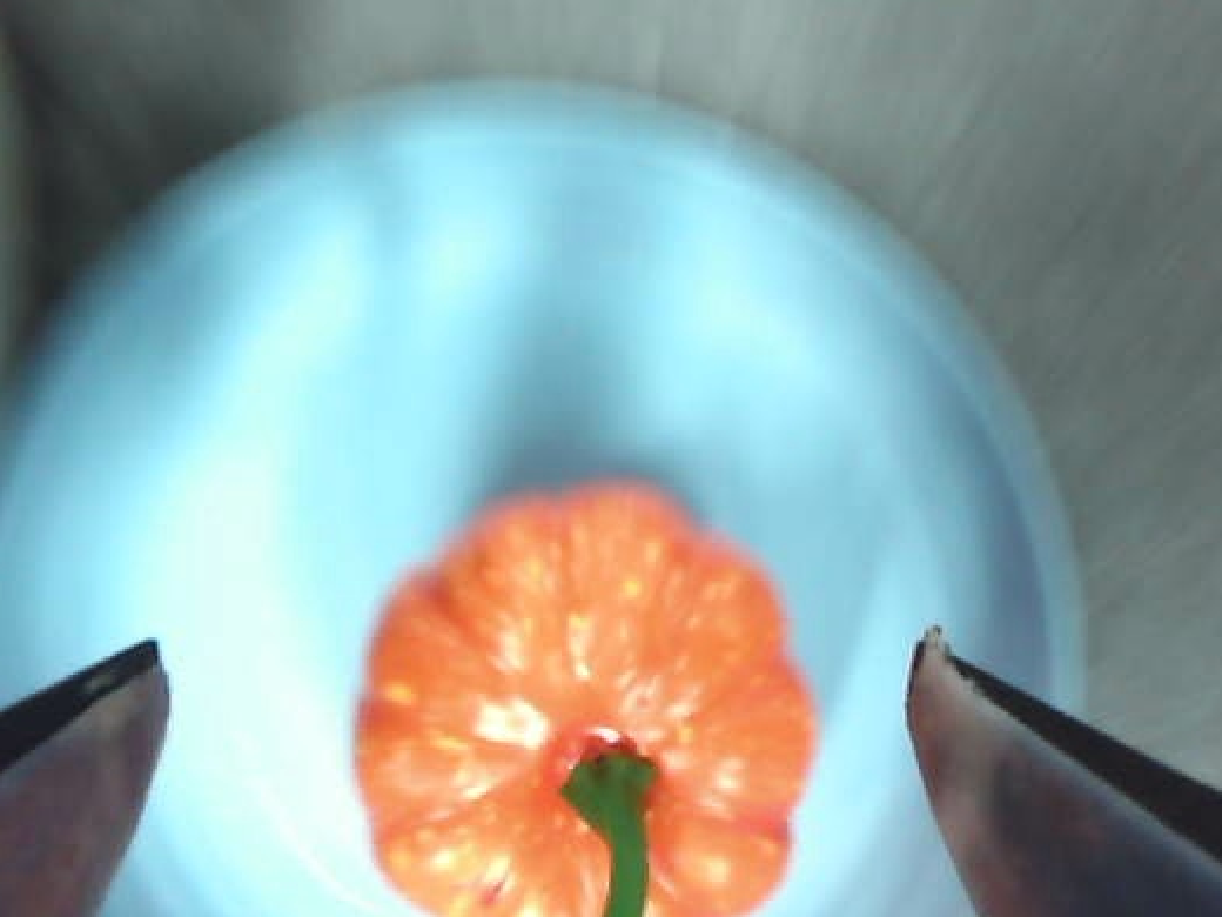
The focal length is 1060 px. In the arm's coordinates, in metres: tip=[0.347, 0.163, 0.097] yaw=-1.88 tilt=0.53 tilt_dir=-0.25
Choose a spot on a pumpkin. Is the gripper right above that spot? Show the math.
Pumpkin: pixel (583, 715)
Where the gripper would land: (546, 663)
Offset right in the picture: about 0.007 m
Offset up in the picture: about -0.007 m
Picture right, in the arm's axes = (cos(yaw), sin(yaw)) = (cos(-1.88), sin(-1.88)) = (-0.304, -0.953)
Picture up, in the arm's axes = (-sin(yaw), cos(yaw)) = (0.953, -0.304)
Move = offset right * picture right + offset up * picture up = 0.007 * (-0.304, -0.953) + (-0.007) * (0.953, -0.304) = (-0.009, -0.005) m
New position = tip + move = (0.347, 0.163) + (-0.009, -0.005) = (0.338, 0.158) m
Distance to move = sqrt((-0.009)^2 + (-0.005)^2) = 0.010 m
Lined up (within 0.02 m)? 0.010 < 0.02, so yes
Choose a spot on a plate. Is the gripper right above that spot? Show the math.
Plate: pixel (245, 375)
Where the gripper would land: (546, 663)
Offset right in the picture: about -0.062 m
Offset up in the picture: about 0.055 m
Picture right, in the arm's axes = (cos(yaw), sin(yaw)) = (cos(-1.88), sin(-1.88)) = (-0.304, -0.953)
Picture up, in the arm's axes = (-sin(yaw), cos(yaw)) = (0.953, -0.304)
Move = offset right * picture right + offset up * picture up = -0.062 * (-0.304, -0.953) + 0.055 * (0.953, -0.304) = (0.071, 0.042) m
New position = tip + move = (0.347, 0.163) + (0.071, 0.042) = (0.418, 0.205) m
Distance to move = sqrt(0.071^2 + 0.042^2) = 0.082 m
Lined up (within 0.02 m)? 0.082 >= 0.02, so no
